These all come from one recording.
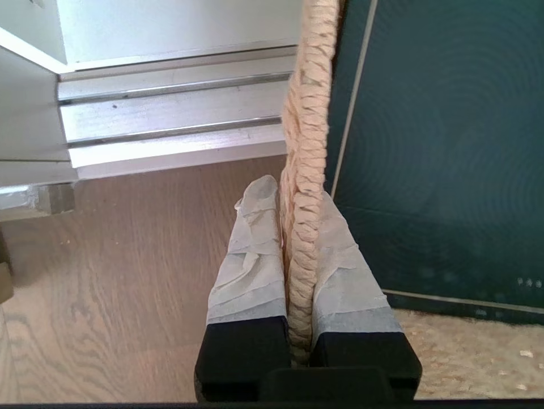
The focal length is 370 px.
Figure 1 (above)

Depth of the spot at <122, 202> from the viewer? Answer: 45.8cm
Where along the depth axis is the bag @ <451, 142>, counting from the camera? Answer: 17.7cm
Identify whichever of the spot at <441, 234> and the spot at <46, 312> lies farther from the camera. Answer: the spot at <46, 312>
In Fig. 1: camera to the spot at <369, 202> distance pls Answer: 18.1cm
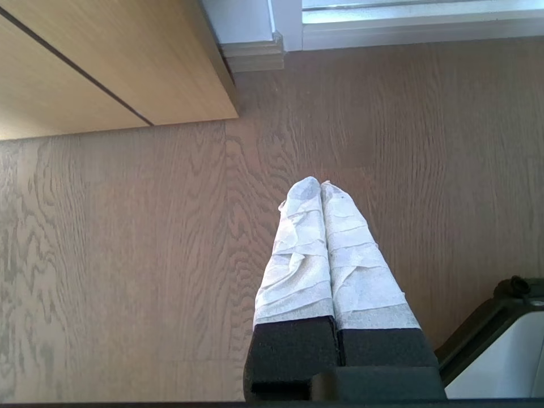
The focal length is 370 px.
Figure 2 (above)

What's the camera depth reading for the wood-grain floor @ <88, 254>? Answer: 69.1cm
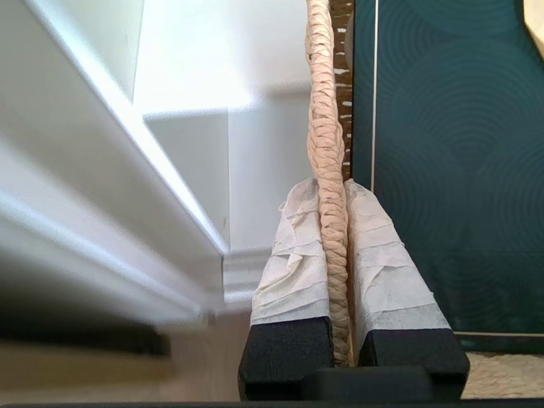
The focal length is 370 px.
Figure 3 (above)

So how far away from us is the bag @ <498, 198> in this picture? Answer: 16.7cm
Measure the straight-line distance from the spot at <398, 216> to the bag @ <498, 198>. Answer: 4.7cm
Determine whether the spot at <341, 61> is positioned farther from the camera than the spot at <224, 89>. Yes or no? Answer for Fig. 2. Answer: yes
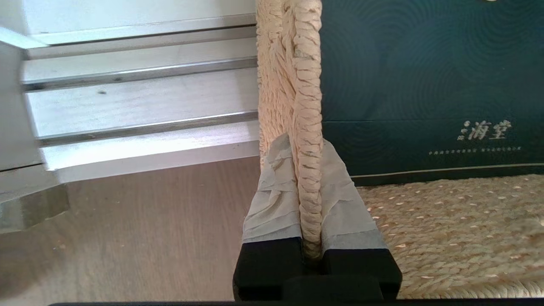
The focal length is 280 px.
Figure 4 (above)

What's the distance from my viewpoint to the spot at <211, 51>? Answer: 19.6cm
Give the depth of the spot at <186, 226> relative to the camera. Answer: 32.6cm
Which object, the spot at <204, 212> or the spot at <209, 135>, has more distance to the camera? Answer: the spot at <204, 212>
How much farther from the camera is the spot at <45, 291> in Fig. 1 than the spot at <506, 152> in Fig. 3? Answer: 29.3cm
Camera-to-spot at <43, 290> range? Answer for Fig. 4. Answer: 31.8cm
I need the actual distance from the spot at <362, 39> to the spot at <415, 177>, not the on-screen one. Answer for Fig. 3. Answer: 7.0cm
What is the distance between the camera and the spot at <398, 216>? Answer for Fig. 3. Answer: 17.7cm
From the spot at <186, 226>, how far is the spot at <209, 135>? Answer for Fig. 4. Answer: 16.5cm
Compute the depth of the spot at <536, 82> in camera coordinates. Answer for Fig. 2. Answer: 66.1cm
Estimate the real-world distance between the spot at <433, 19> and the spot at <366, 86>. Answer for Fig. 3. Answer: 4.2cm
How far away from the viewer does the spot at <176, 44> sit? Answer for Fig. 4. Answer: 19.4cm
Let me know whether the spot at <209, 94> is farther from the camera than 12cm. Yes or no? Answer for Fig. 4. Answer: yes
